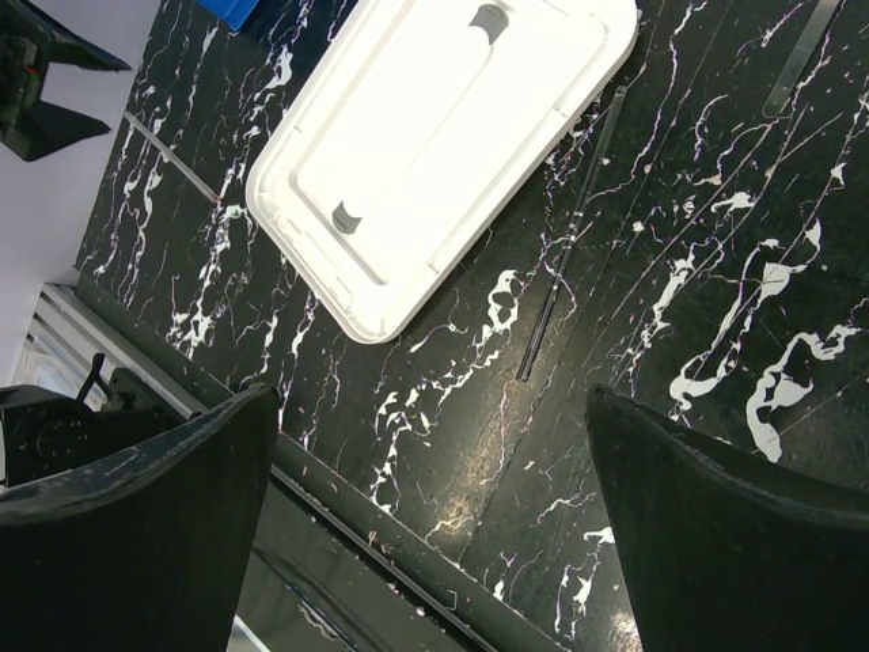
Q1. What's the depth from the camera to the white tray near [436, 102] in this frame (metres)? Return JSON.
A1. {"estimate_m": 0.400}

